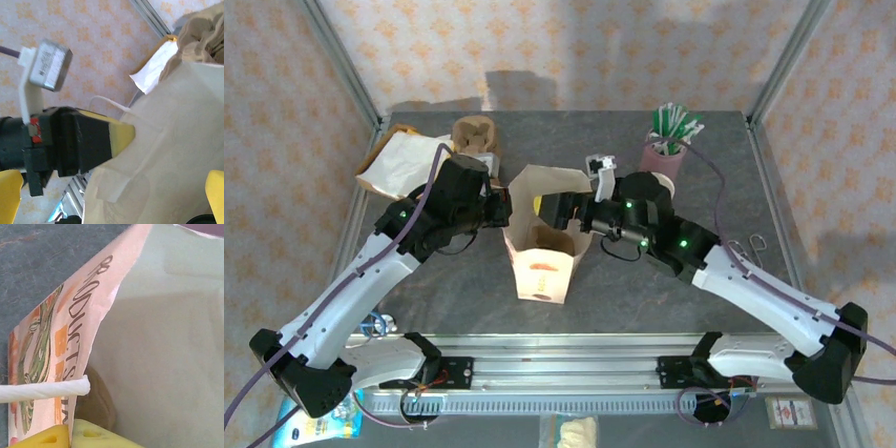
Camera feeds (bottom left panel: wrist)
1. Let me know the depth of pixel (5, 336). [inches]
I'd estimate 13.5 in.
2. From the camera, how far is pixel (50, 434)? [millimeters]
It's 79 mm away.
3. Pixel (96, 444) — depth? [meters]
About 0.073 m from the camera.
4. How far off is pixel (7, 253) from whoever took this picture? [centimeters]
That's 37.4 cm.
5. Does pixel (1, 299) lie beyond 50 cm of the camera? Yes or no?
No.
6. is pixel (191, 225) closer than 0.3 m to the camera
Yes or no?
No.
